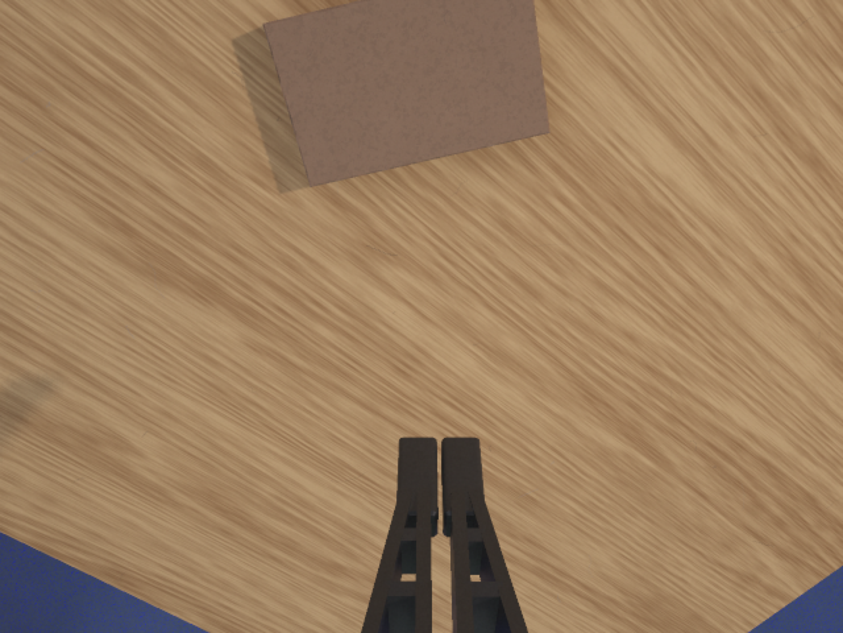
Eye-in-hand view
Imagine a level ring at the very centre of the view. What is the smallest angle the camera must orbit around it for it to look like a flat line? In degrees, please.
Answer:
64 deg
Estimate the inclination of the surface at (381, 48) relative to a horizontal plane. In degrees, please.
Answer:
0 deg
